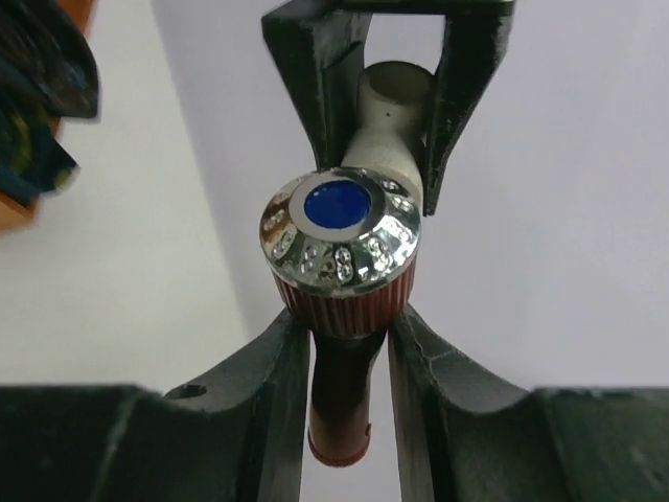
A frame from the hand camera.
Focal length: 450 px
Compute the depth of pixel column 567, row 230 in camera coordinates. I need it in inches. 25.6
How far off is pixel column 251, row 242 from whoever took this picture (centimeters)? 72.9
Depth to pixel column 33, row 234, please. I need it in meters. 0.362
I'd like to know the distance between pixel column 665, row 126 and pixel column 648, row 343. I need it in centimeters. 31.9
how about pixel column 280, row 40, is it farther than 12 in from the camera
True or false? false
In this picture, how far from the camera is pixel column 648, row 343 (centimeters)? 65.4
